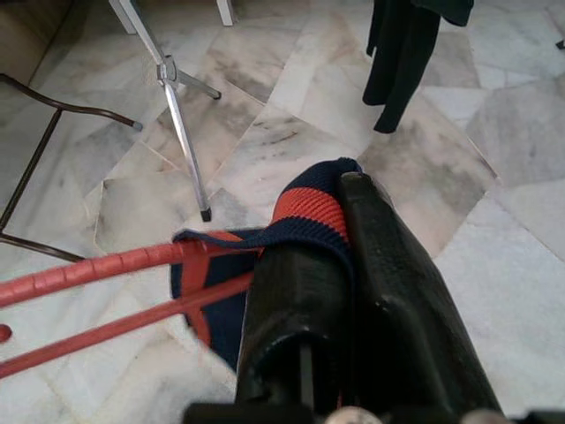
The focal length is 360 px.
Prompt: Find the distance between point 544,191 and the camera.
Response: ~86.4 cm

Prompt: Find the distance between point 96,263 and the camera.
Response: ~13.3 cm

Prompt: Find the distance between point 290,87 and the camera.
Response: ~113.1 cm

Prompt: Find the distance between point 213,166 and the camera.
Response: ~103.1 cm

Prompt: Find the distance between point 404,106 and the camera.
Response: ~77.7 cm

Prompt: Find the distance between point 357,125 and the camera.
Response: ~102.5 cm

